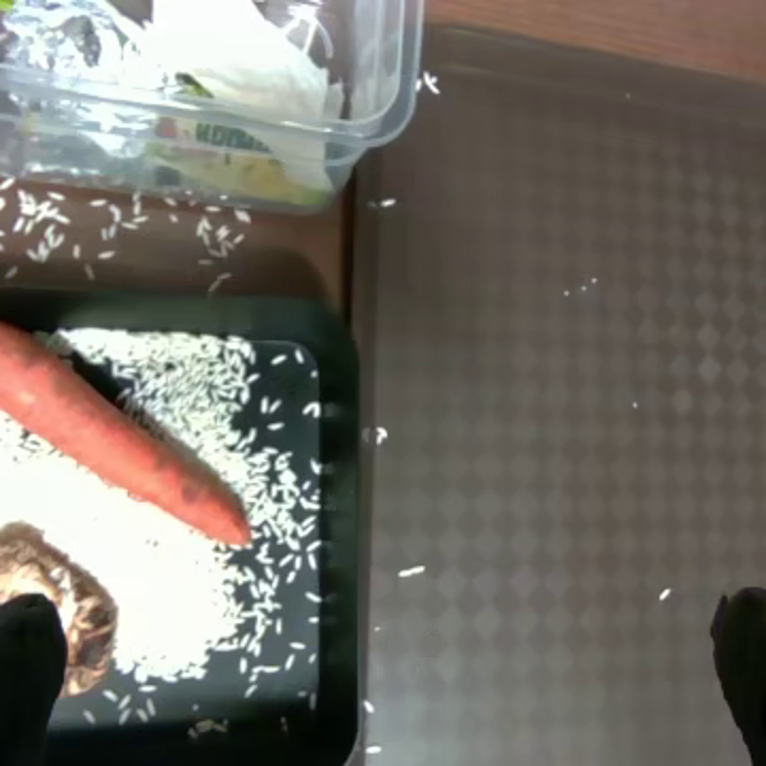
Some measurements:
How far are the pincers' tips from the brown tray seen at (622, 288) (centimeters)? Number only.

29.7

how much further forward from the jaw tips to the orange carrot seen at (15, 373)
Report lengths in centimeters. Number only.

15.8

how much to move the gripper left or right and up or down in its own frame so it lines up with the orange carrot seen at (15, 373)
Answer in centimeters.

13.8 left; 3.6 down

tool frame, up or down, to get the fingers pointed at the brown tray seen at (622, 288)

down

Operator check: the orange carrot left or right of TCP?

left

